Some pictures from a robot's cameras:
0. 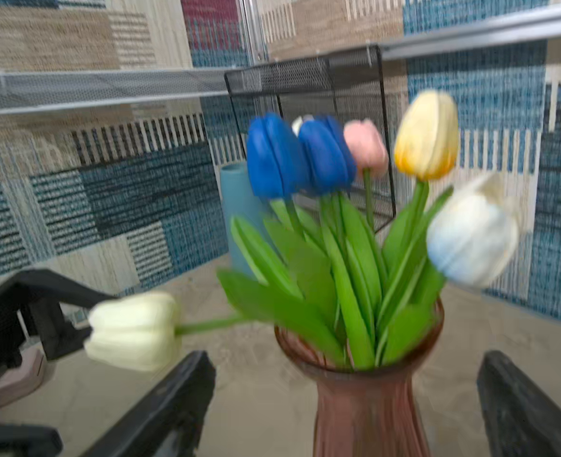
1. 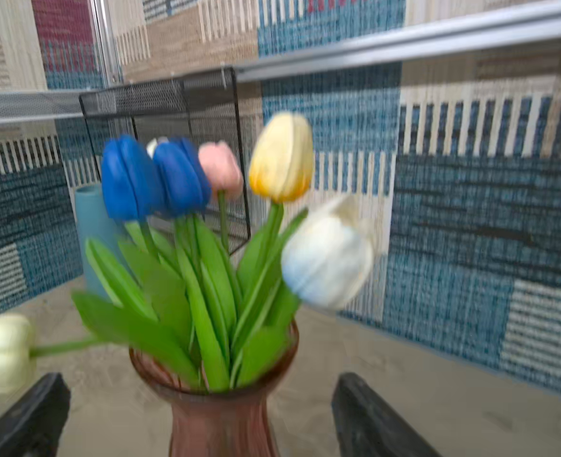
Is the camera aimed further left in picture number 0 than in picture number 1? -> yes
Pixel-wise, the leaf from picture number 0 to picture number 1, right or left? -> left
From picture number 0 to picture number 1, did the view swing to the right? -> yes
